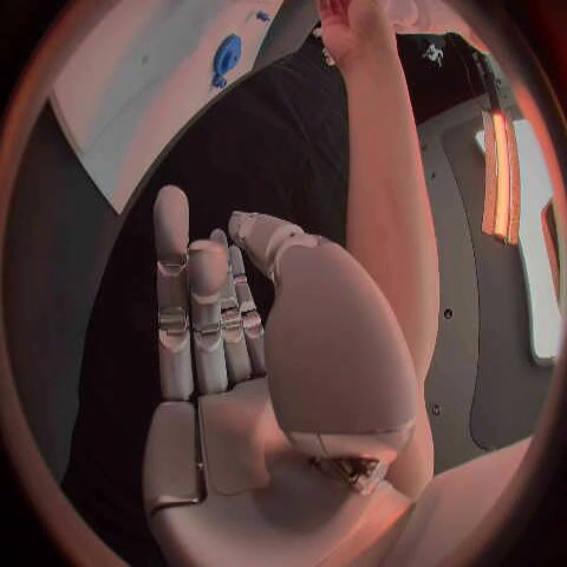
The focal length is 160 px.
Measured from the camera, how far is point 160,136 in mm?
149

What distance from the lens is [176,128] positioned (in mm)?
176
